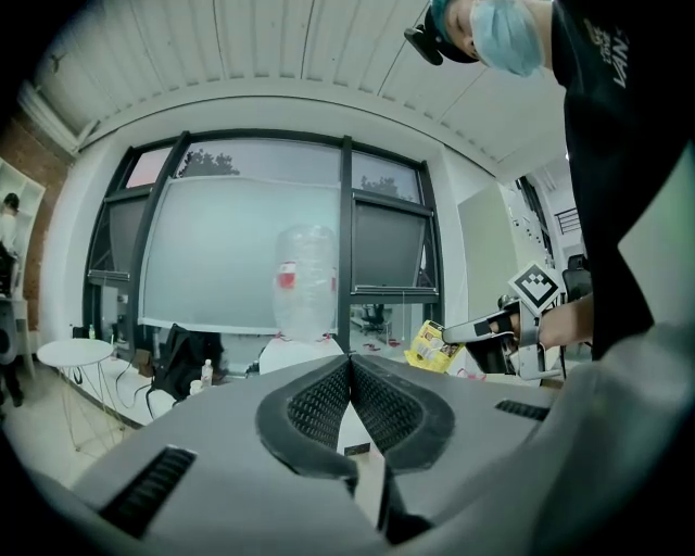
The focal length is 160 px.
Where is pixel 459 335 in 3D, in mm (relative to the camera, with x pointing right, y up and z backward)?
(169, -87, -210)

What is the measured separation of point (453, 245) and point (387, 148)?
1.329 meters

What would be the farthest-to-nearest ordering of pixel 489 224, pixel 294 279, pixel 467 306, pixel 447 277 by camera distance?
pixel 447 277 → pixel 467 306 → pixel 489 224 → pixel 294 279

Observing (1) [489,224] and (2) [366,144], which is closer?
(1) [489,224]

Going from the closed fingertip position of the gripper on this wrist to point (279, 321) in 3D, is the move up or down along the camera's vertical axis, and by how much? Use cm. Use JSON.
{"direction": "down", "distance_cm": 11.5}

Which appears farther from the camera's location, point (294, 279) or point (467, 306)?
point (467, 306)

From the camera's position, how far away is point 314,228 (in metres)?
0.633

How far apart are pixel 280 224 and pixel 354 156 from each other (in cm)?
115.4

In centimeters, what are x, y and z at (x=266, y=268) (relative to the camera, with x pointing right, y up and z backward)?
(-61.0, 6.3, -116.6)

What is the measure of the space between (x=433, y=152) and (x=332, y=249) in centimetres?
196.2

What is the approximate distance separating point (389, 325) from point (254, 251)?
1.388 m

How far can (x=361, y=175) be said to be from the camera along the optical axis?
61.60 inches

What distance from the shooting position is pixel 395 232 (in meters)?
1.485

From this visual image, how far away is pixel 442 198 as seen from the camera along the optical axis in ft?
4.873

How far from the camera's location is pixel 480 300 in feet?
3.566

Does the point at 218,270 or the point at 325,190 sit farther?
the point at 325,190

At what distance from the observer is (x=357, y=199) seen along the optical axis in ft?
4.427

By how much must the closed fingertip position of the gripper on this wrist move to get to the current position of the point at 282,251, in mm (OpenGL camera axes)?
(-266, 157, -519)

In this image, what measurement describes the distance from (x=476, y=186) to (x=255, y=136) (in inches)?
100.42

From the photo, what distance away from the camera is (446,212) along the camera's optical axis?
4.718 feet

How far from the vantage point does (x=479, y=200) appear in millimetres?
1081

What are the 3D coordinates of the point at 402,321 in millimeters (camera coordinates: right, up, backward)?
(576, -468, -1620)

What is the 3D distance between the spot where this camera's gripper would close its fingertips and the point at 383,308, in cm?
147.0

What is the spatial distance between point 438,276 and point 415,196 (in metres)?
0.994

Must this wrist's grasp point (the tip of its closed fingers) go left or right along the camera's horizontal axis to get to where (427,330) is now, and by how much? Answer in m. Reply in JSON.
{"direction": "right", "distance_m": 0.129}

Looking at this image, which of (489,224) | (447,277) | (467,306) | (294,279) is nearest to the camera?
(294,279)

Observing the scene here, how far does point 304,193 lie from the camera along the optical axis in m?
1.320
